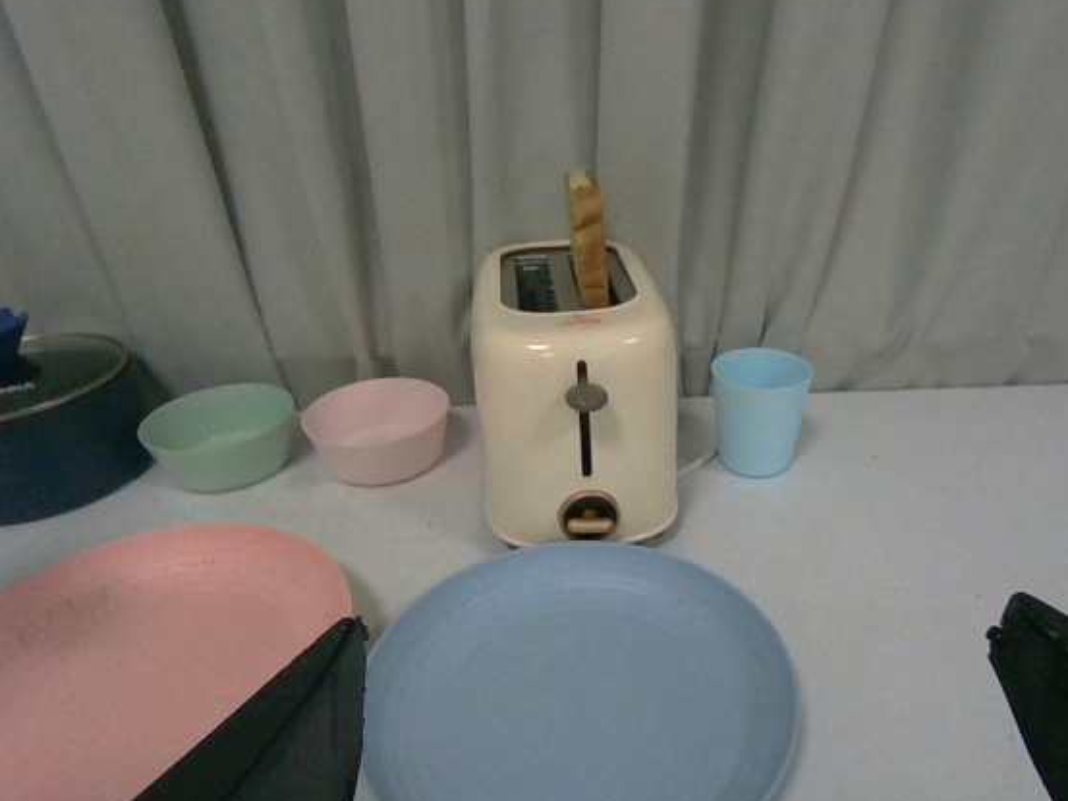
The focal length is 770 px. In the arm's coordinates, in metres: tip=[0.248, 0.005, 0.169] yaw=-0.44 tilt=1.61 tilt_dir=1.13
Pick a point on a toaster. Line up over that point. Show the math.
Toaster: at (574, 381)
Going straight down, the gripper lands: below the image
Offset right in the image ≈ -0.019 m
Offset up in the image ≈ 0.341 m
Image right, in the arm's axes = (cos(yaw), sin(yaw)) = (cos(-0.44), sin(-0.44)) = (0.905, -0.426)
Image up, in the arm's axes = (-sin(yaw), cos(yaw)) = (0.426, 0.905)
Move = offset right * image right + offset up * image up = -0.019 * (0.905, -0.426) + 0.341 * (0.426, 0.905) = (0.128, 0.317) m
New position = tip + move = (0.248, 0.005) + (0.128, 0.317) = (0.376, 0.322) m
Length of the move = sqrt(0.128^2 + 0.317^2) = 0.342 m
Already lined up (within 0.02 m)? 0.342 >= 0.02, so no
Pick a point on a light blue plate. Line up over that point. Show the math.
Light blue plate: at (582, 709)
Going straight down, the gripper lands: below the image
Offset right in the image ≈ -0.018 m
Offset up in the image ≈ 0.218 m
Image right, in the arm's axes = (cos(yaw), sin(yaw)) = (cos(-0.44), sin(-0.44)) = (0.905, -0.426)
Image up, in the arm's axes = (-sin(yaw), cos(yaw)) = (0.426, 0.905)
Move = offset right * image right + offset up * image up = -0.018 * (0.905, -0.426) + 0.218 * (0.426, 0.905) = (0.077, 0.205) m
New position = tip + move = (0.248, 0.005) + (0.077, 0.205) = (0.325, 0.210) m
Length of the move = sqrt(0.077^2 + 0.205^2) = 0.219 m
Already lined up (within 0.02 m)? 0.219 >= 0.02, so no
